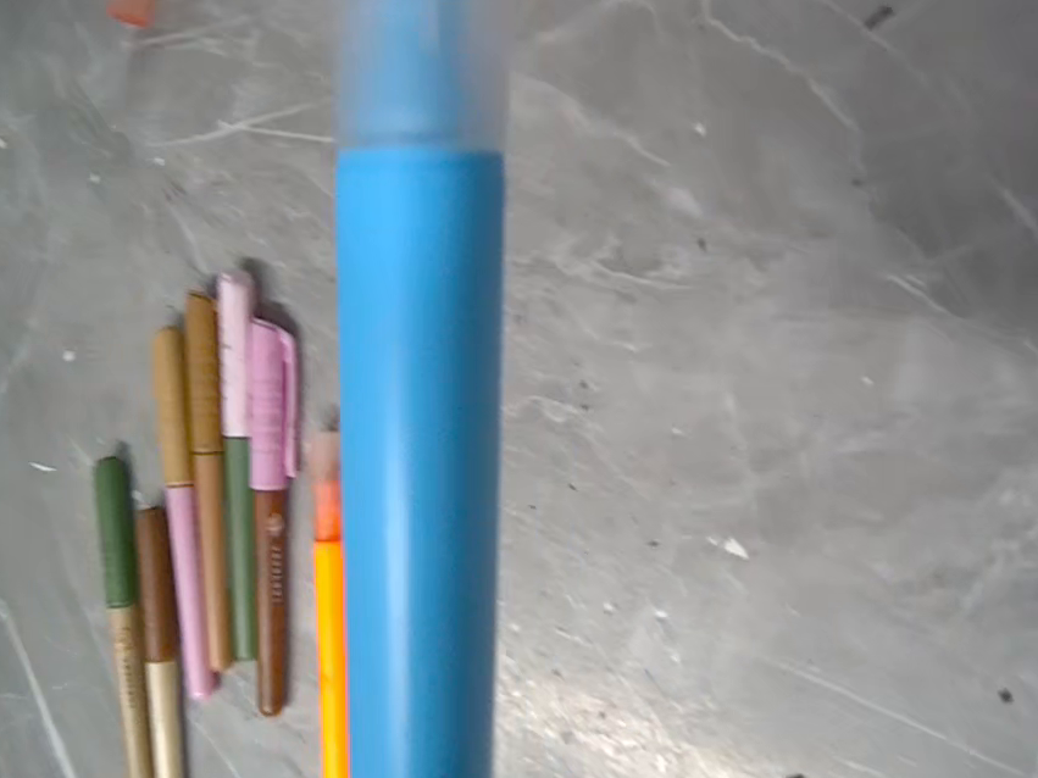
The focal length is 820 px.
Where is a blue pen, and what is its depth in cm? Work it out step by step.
Position in the image: (420, 346)
Endpoints: (342, 421), (499, 421)
Size in pixels = 499 - 342 = 157 px
Real size ≈ 1.4 cm
Depth = focal length × real size / size in pixels = 820 × 1.4 / 157 = 7.3 cm
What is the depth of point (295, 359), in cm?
30.1
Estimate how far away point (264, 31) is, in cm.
30.2
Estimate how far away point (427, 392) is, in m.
0.071
